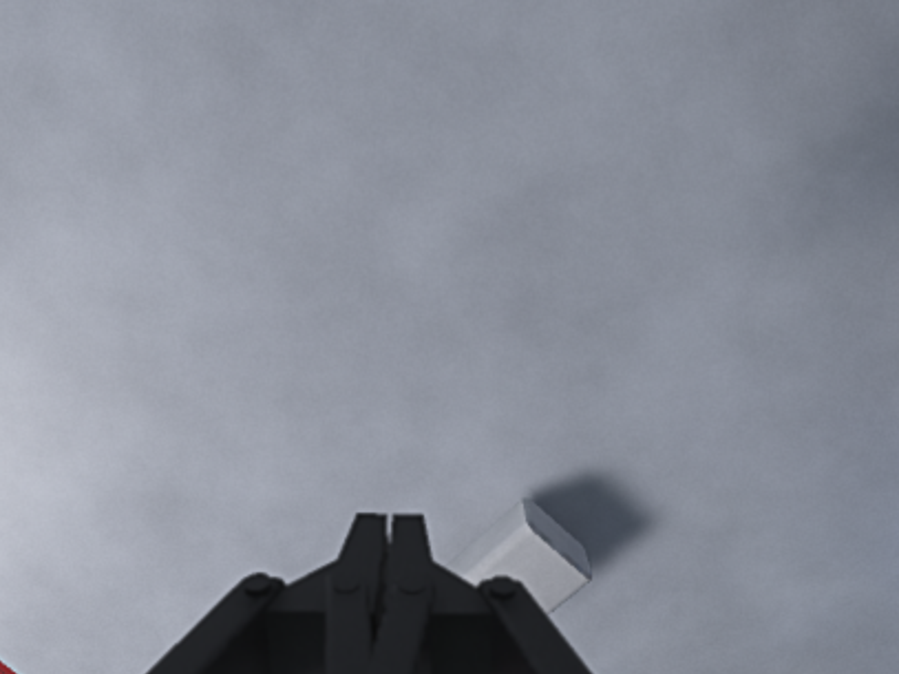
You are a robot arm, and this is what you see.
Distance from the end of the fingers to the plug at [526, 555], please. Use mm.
about 95 mm
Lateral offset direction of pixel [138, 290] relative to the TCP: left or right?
left
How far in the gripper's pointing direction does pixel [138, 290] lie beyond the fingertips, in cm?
about 9.2 cm
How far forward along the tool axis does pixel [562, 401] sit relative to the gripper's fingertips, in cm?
about 9.0 cm
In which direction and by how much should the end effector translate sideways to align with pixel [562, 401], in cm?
right 5.0 cm
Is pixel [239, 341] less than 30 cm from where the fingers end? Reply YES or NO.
YES
